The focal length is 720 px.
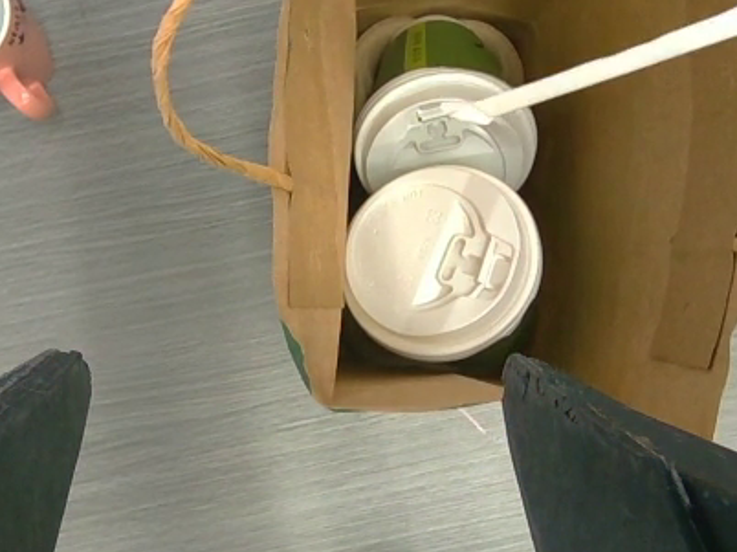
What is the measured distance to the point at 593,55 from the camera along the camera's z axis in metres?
0.343

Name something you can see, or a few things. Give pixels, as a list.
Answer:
- brown paper bag (637, 87)

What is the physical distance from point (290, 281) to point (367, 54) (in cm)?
26.1

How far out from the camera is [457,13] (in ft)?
1.422

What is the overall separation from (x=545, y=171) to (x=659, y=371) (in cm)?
17.5

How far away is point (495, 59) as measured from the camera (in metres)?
0.415

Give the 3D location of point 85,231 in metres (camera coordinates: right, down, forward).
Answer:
(-0.190, -0.030, 0.470)

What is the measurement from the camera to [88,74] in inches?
18.74

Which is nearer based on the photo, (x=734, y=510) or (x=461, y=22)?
(x=734, y=510)

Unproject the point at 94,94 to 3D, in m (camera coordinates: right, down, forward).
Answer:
(-0.186, -0.124, 0.475)

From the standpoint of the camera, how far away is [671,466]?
0.288 feet

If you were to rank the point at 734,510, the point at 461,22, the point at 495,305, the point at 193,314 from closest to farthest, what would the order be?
the point at 734,510 → the point at 495,305 → the point at 461,22 → the point at 193,314

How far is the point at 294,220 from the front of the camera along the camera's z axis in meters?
0.214

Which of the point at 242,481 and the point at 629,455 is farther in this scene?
the point at 242,481

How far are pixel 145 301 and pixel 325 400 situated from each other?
297mm

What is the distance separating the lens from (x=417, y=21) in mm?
430

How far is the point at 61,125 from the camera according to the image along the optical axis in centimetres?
47.4

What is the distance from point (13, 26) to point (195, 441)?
0.903 ft
